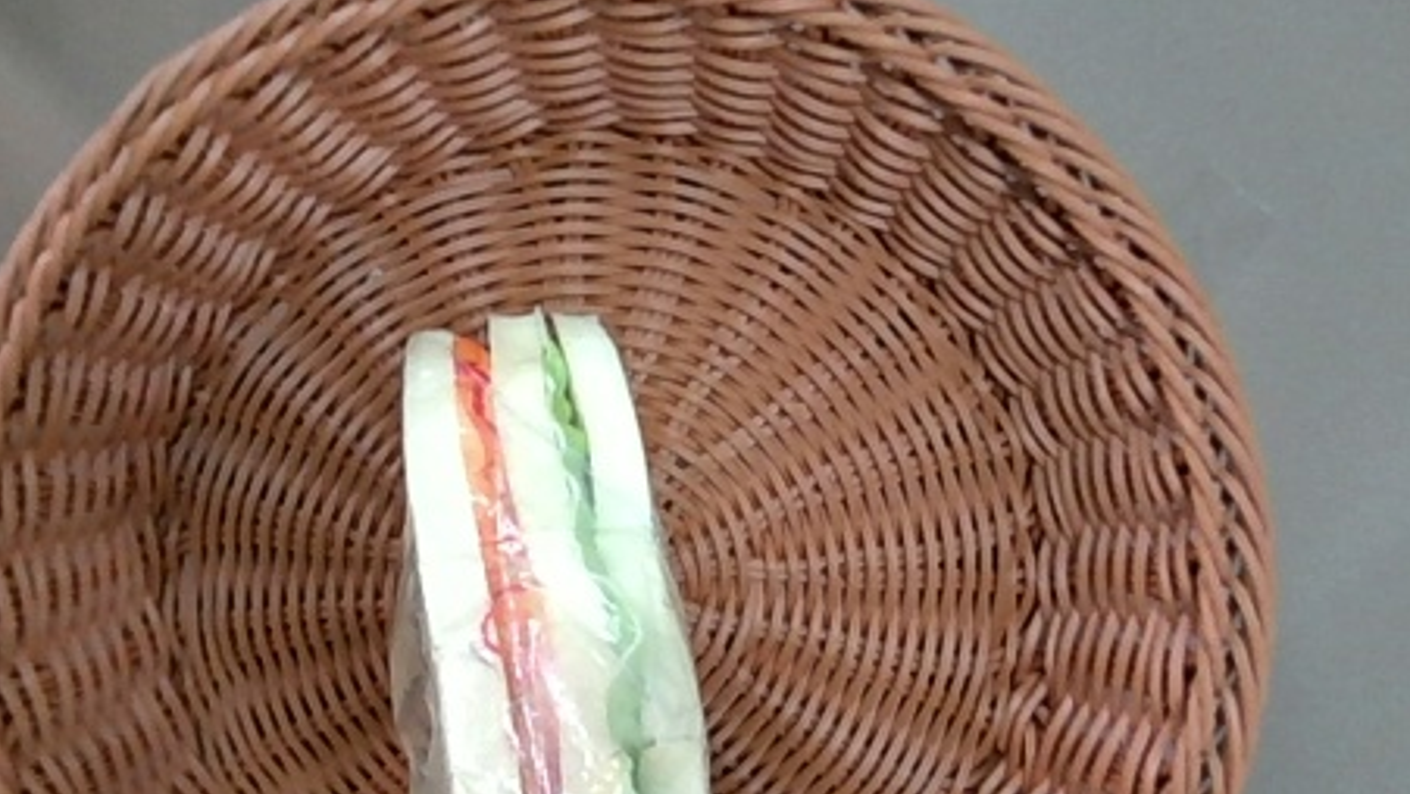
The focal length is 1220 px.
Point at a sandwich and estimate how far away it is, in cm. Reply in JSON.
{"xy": [567, 754], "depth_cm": 21.1}
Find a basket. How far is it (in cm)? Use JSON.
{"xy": [942, 407], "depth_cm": 29.1}
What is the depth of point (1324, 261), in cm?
30.6
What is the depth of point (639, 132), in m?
0.292
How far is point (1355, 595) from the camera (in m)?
0.313
